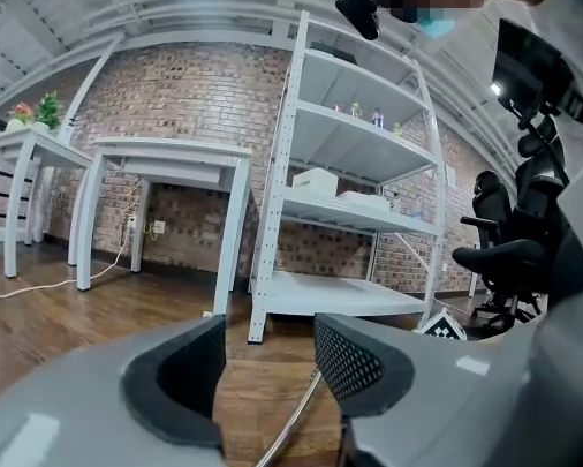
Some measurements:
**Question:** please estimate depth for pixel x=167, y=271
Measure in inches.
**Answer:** 42

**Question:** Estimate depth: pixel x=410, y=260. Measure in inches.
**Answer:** 63

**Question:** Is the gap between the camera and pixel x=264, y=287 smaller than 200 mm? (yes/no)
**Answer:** No

